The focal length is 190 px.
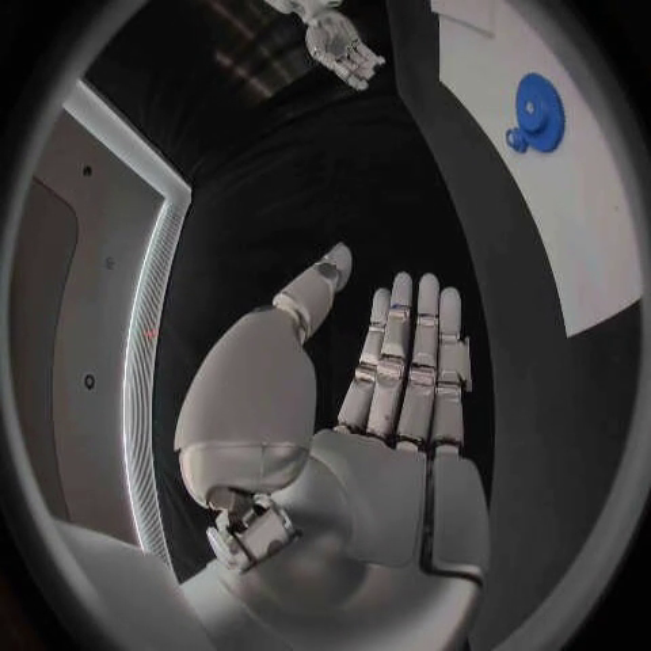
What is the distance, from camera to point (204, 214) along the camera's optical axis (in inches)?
50.59

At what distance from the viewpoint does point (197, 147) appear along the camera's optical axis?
1106mm

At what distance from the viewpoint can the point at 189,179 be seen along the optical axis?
53.53 inches

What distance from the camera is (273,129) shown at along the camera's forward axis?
1.17 metres

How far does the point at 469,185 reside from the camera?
0.21m

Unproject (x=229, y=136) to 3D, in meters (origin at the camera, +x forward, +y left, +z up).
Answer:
(1.142, 0.853, 1.327)

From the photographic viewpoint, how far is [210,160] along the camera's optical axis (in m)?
1.29

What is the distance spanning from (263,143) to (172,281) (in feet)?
4.01

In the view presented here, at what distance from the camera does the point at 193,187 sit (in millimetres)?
1441

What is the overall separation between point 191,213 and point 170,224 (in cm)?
24.0

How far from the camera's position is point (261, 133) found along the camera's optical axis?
1.17 meters

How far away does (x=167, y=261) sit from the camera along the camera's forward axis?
122.9cm

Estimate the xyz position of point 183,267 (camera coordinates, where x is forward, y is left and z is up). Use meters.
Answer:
(1.207, 1.180, 0.380)

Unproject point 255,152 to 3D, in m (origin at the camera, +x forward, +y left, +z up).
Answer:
(1.229, 0.611, 1.181)
